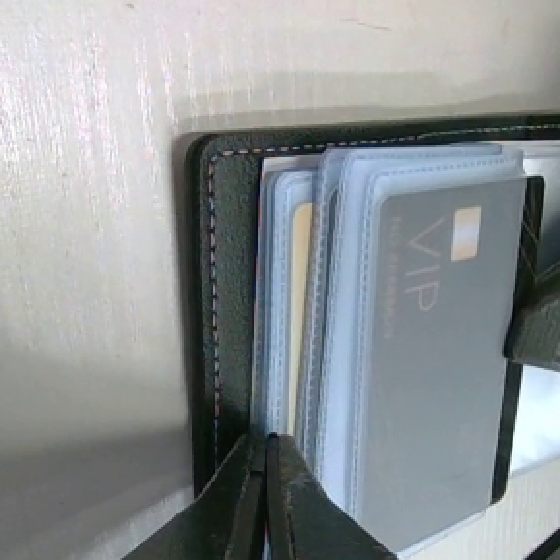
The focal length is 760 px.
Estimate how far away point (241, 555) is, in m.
0.088
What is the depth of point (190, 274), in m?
0.126
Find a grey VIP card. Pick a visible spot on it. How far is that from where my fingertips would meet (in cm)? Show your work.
Where the fingertips would meet: pixel (260, 450), depth ≈ 14.9 cm
Grey VIP card: pixel (444, 254), depth ≈ 15.1 cm
Forward = object depth − fingertip depth = 15.1 − 14.9 = 0.2 cm
Right of the fingertips ≈ 3.7 cm
Down from the fingertips ≈ -3.9 cm
Total distance = √(forward² + right² + down²) = √(0.2² + 3.7² + (-3.9)²) = 5.4 cm
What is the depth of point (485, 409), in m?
0.180
